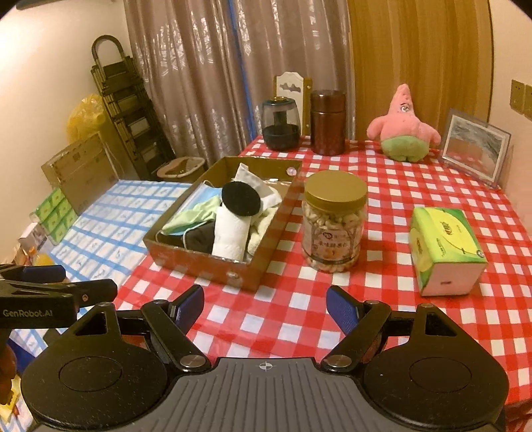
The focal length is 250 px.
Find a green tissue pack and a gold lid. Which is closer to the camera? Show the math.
Green tissue pack: at (446, 249), depth ≈ 26.8 cm
Gold lid: at (335, 188), depth ≈ 33.0 cm
Compare the depths: 26.8 < 33.0
Closer: green tissue pack
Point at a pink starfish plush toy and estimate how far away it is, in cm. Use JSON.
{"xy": [404, 126], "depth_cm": 56.8}
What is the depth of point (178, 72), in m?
1.66
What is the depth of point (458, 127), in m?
0.52
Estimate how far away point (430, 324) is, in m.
0.07
